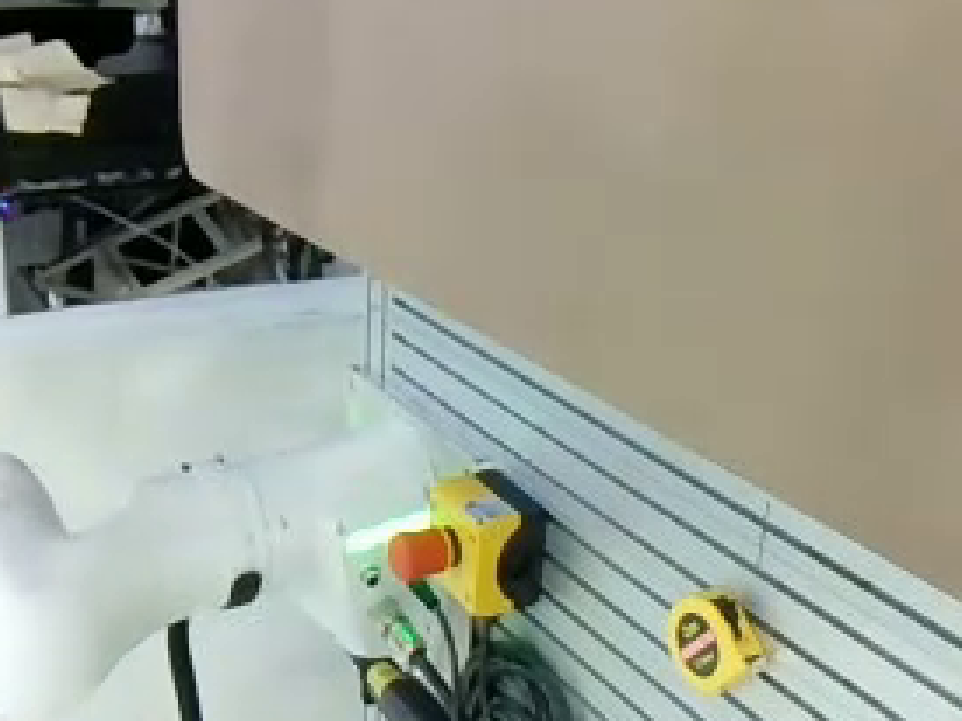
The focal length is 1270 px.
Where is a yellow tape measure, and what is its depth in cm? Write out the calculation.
Pixel: (715, 645)
Opposite edges: (690, 595), (733, 683)
Apparent span = √((733 − 690)² + (683 − 595)²) = 98 px
Actual span ≈ 5.7 cm
Distance from the camera = focal length × actual span / apparent span = 1270 × 5.7 / 98 = 73.9 cm
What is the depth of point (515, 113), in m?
0.59
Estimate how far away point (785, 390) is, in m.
0.47
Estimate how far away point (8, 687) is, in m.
0.82
